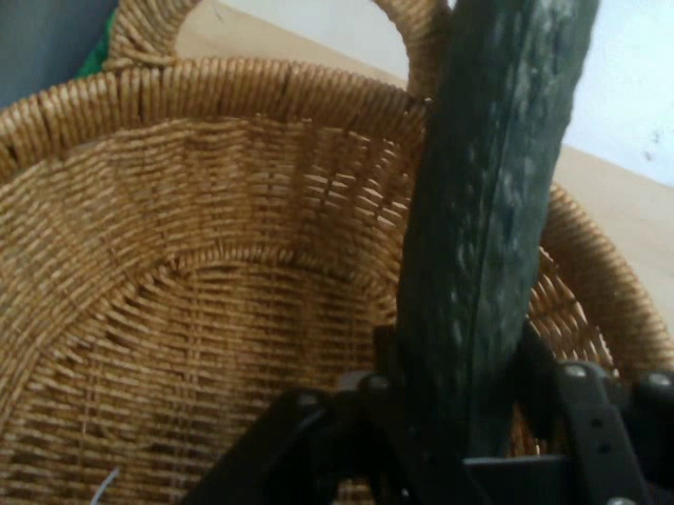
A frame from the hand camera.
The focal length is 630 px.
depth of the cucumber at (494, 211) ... 0.15 m.
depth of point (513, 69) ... 0.14 m.
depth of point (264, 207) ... 0.26 m.
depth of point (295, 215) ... 0.26 m.
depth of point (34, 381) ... 0.23 m.
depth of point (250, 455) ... 0.11 m.
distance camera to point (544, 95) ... 0.14 m.
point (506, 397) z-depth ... 0.16 m.
